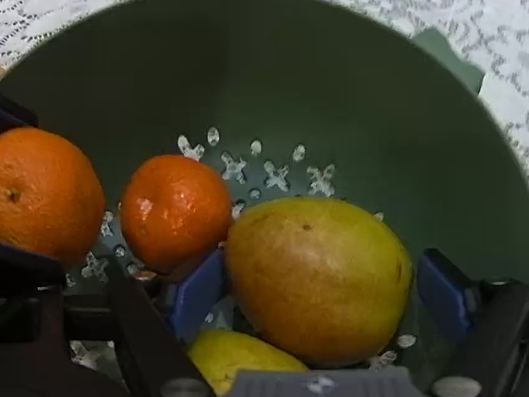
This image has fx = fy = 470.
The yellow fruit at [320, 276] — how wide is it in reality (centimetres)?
6 cm

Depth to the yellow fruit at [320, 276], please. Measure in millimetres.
126 mm

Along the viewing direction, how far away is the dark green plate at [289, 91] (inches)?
8 in

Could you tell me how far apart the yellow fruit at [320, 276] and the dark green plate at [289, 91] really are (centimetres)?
10 cm

